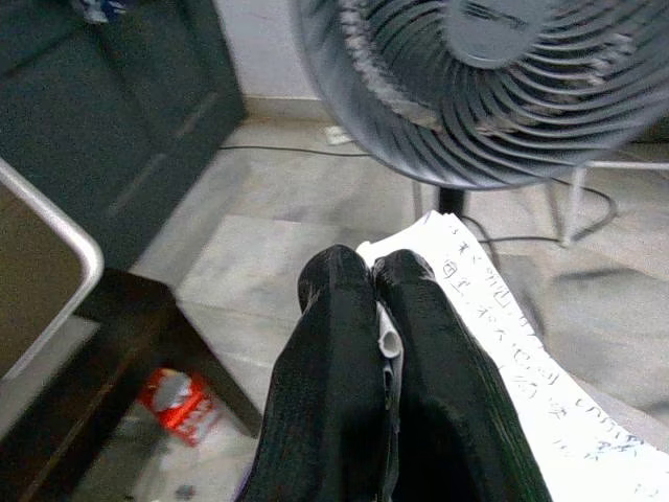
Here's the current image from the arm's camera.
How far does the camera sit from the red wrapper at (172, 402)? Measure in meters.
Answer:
Looks like 0.728m.
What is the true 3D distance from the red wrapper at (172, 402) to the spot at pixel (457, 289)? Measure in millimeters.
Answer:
Roughly 743mm.
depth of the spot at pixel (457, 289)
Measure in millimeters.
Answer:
I'd estimate 106mm.
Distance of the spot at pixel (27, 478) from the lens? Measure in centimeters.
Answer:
36.2cm from the camera.
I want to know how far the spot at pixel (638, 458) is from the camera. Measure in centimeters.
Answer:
Its depth is about 9.1cm.
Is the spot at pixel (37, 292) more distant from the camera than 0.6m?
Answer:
no
